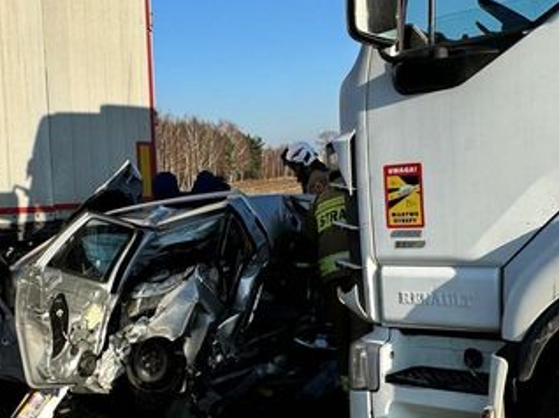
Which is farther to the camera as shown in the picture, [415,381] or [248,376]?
[248,376]

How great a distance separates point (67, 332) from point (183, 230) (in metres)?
1.11

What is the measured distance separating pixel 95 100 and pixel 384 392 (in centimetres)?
546

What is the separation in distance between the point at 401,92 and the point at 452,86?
0.21 m

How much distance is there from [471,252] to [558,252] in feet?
1.11

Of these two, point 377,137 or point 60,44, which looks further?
point 60,44

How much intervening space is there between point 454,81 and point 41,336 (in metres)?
3.51

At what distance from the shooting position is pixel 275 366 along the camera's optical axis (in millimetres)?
5501

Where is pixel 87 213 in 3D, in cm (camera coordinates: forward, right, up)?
(566, -137, -3)

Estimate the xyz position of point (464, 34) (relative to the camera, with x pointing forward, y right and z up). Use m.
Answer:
(2.92, 0.65, 0.62)

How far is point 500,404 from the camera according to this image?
105 inches

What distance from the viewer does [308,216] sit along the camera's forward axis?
617 centimetres

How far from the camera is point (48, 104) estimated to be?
7.29 meters

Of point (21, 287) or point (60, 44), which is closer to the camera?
point (21, 287)

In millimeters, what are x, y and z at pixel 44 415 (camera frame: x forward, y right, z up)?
(5117, -1525, -1343)

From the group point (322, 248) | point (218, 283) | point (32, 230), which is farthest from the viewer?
point (32, 230)

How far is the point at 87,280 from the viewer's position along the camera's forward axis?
17.8 ft

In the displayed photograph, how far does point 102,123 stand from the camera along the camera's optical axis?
25.7 ft

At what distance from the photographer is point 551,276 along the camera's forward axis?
2596 mm

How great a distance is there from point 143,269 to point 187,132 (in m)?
67.6

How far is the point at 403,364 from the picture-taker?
306 cm

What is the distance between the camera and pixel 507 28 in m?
2.82

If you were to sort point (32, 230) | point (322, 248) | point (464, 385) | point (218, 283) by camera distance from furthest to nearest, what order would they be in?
point (32, 230) → point (218, 283) → point (322, 248) → point (464, 385)
